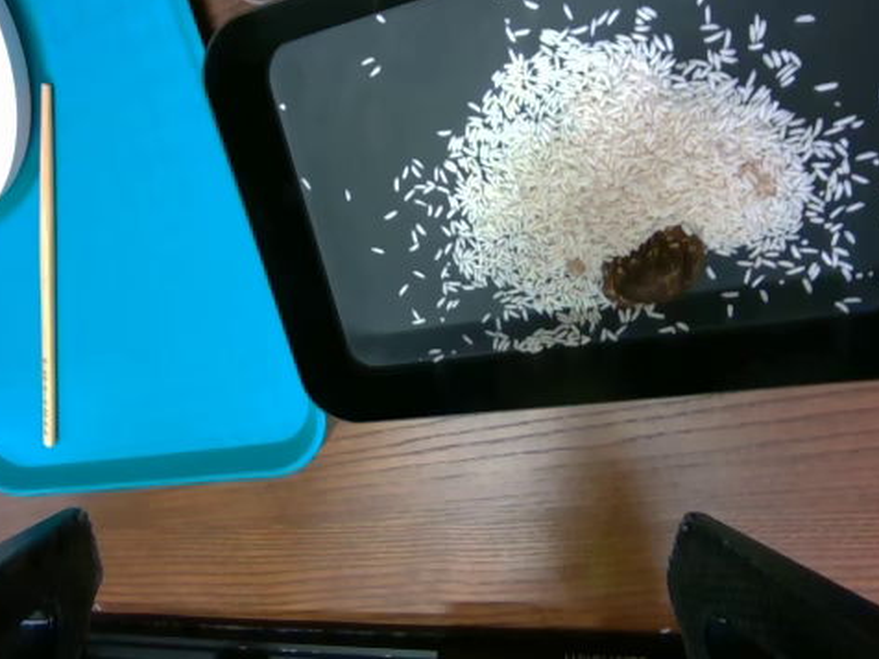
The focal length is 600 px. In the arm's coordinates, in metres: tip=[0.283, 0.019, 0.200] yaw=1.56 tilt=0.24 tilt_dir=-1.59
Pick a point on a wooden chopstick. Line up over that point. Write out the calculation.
Wooden chopstick: pixel (47, 87)
Where the gripper would land: (491, 222)
Error right in the picture ~ -0.230 m
Error up in the picture ~ 0.056 m
Picture right, in the arm's axes = (cos(yaw), sin(yaw)) = (cos(1.56), sin(1.56)) = (0.011, 1.000)
Picture up, in the arm's axes = (-sin(yaw), cos(yaw)) = (-1.000, 0.011)
Move = error right * picture right + error up * picture up = -0.230 * (0.011, 1.000) + 0.056 * (-1.000, 0.011) = (-0.059, -0.229) m
Target = tip + move = (0.283, 0.019) + (-0.059, -0.229) = (0.224, -0.210) m
Distance to move = sqrt((-0.059)**2 + (-0.229)**2) = 0.236 m
Lined up before the move (within 0.02 m)? 0.236 >= 0.02, so no
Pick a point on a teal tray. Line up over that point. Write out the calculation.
Teal tray: pixel (187, 410)
Where the gripper would land: (491, 222)
Error right in the picture ~ -0.177 m
Error up in the picture ~ -0.131 m
Picture right, in the arm's axes = (cos(yaw), sin(yaw)) = (cos(1.56), sin(1.56)) = (0.011, 1.000)
Picture up, in the arm's axes = (-sin(yaw), cos(yaw)) = (-1.000, 0.011)
Move = error right * picture right + error up * picture up = -0.177 * (0.011, 1.000) + (-0.131) * (-1.000, 0.011) = (0.129, -0.178) m
Target = tip + move = (0.283, 0.019) + (0.129, -0.178) = (0.412, -0.159) m
Distance to move = sqrt(0.129**2 + (-0.178)**2) = 0.220 m
Lined up before the move (within 0.02 m)? 0.220 >= 0.02, so no
